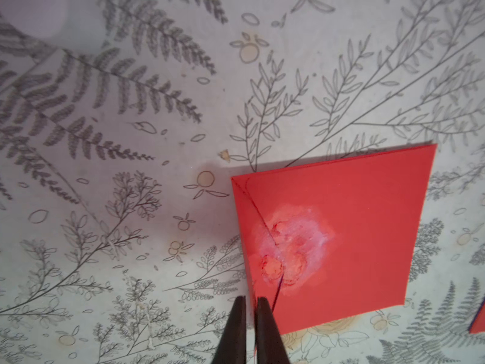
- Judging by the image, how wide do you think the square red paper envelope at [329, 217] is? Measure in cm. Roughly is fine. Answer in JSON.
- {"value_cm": 11}
